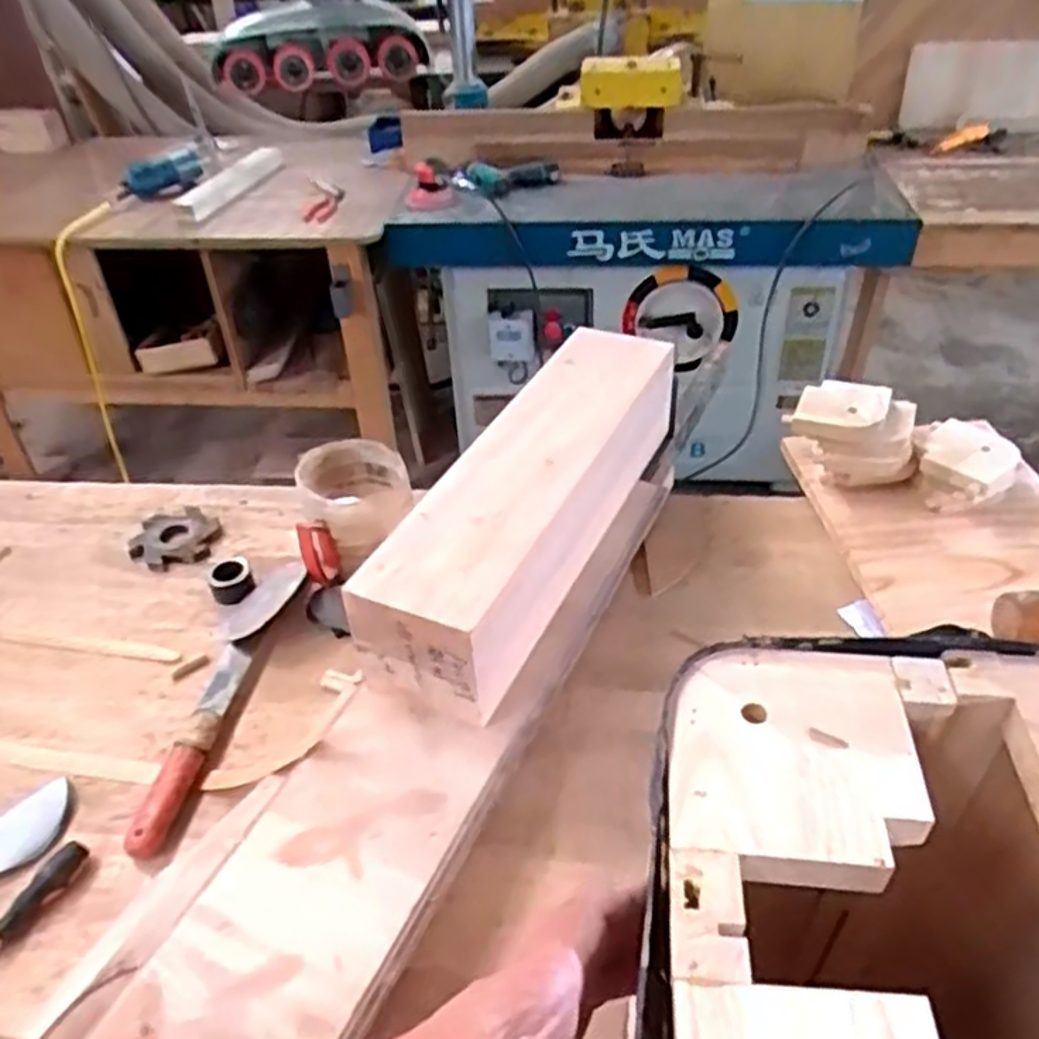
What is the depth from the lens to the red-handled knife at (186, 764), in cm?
78.6
